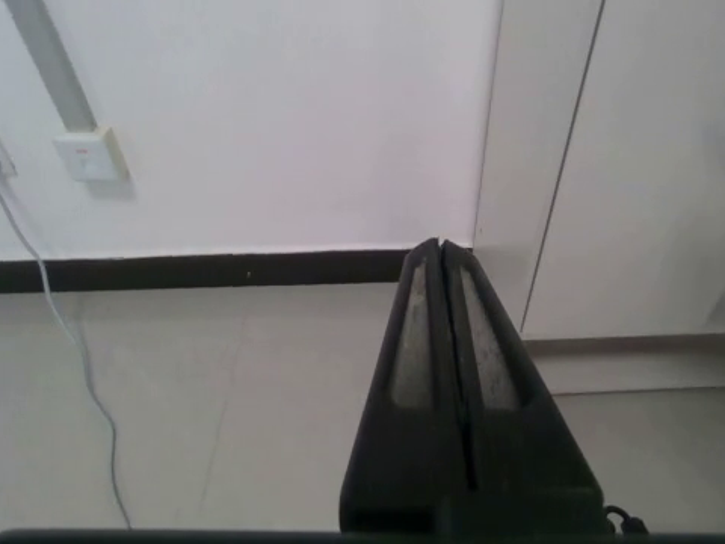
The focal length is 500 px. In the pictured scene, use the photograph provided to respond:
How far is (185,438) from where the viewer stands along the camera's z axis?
602mm

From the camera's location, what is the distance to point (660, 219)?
42.8 centimetres

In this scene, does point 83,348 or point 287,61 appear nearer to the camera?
point 287,61

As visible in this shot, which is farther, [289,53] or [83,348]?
[83,348]

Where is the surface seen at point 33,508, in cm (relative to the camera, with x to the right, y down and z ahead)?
(-35.8, 25.9, 55.5)

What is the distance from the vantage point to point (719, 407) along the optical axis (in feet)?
1.991

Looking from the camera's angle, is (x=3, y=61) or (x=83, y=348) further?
(x=83, y=348)

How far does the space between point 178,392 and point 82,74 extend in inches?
15.41

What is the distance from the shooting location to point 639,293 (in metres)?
0.491

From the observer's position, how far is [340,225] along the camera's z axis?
707 mm

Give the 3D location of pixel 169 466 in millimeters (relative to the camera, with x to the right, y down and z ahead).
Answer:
(-223, 225, 580)

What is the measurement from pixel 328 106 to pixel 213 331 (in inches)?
13.74

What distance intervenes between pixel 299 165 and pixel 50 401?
437 mm

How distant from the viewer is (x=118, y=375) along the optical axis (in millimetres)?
669

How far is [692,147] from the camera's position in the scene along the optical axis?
380 mm

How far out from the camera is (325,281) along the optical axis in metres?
0.756

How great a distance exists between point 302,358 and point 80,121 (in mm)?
392
